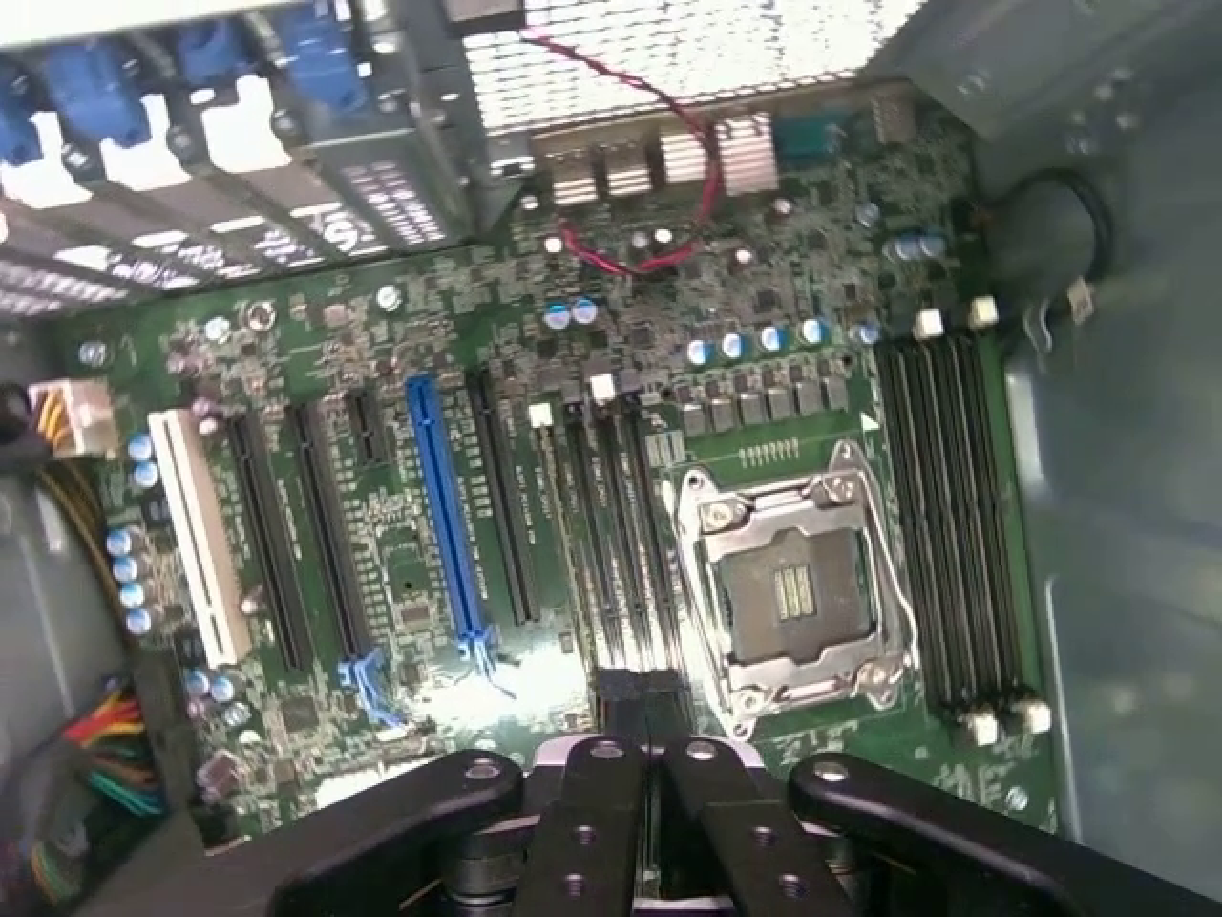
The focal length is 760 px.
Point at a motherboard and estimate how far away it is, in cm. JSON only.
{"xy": [422, 491], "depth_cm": 26.2}
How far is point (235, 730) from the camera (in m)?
0.264
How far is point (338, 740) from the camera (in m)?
0.267
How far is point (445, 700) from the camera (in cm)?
26.8
